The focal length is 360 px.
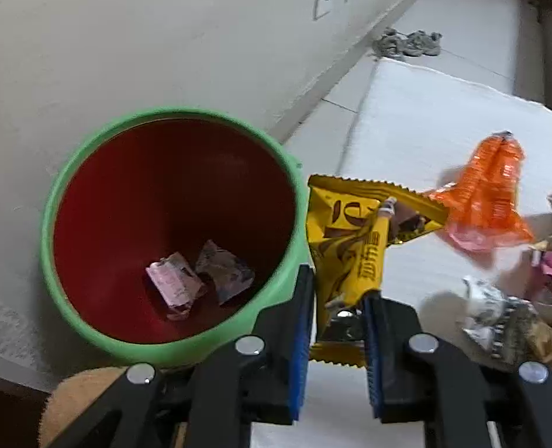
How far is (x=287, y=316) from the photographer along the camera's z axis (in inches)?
3.74

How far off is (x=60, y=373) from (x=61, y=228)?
419 mm

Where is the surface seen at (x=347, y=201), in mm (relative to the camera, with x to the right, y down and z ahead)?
(26, -8, 129)

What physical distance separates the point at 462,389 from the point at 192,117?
1.121 feet

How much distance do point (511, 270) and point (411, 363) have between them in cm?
26.9

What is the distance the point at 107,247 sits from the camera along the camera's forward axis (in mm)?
393

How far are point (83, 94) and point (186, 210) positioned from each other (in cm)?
20.3

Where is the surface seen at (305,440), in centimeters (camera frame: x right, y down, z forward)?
(1.4, 15.1, 21.7)

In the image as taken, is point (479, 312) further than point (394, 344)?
Yes

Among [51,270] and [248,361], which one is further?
[51,270]

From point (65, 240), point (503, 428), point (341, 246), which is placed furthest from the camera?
point (65, 240)

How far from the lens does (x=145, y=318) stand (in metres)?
0.46

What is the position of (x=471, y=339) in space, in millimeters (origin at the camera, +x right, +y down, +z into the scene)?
(150, 97, 246)

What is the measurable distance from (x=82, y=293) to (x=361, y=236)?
0.31 m

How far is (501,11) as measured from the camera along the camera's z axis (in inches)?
60.03

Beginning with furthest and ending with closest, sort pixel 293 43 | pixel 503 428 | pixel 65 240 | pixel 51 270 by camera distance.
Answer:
pixel 293 43 → pixel 65 240 → pixel 51 270 → pixel 503 428

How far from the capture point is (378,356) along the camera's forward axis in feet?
0.26

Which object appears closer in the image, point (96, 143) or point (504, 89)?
point (96, 143)

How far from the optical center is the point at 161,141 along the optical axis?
0.37m

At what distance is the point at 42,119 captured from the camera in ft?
1.14

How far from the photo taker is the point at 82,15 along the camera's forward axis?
317mm

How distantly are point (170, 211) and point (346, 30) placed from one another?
86.5cm

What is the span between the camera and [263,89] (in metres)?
0.77
